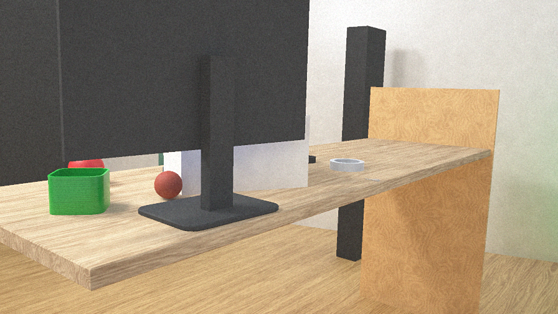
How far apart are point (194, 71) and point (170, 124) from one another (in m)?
0.10

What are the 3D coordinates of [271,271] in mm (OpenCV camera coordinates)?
(-43, 678, 2771)

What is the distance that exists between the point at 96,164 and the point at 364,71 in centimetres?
204.7

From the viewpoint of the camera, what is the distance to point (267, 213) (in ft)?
2.80

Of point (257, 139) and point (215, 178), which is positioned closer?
point (215, 178)

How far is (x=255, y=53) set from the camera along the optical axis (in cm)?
89.6

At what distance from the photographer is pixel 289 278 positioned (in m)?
2.67

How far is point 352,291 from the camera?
8.259ft

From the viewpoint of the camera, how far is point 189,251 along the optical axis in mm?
703

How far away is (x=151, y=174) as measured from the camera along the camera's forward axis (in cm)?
121.4

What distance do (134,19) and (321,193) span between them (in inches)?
21.40

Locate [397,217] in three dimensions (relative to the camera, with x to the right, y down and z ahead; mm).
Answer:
(583, 299, 2296)

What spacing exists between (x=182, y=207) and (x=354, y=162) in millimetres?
694

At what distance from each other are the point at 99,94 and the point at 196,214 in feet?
0.84

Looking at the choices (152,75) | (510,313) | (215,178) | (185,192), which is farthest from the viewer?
(510,313)

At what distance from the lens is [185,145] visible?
79.9 cm

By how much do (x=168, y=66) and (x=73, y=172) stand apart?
0.30 meters

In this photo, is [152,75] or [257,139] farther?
[257,139]

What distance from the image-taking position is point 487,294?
2.53 meters

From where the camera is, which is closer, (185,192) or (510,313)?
(185,192)

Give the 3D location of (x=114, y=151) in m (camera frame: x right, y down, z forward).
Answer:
(-0.248, -0.008, 0.703)

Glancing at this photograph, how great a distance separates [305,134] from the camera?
1.09 m

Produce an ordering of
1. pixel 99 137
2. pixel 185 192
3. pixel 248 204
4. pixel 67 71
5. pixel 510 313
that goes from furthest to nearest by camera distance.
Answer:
pixel 510 313 > pixel 185 192 > pixel 248 204 > pixel 99 137 > pixel 67 71
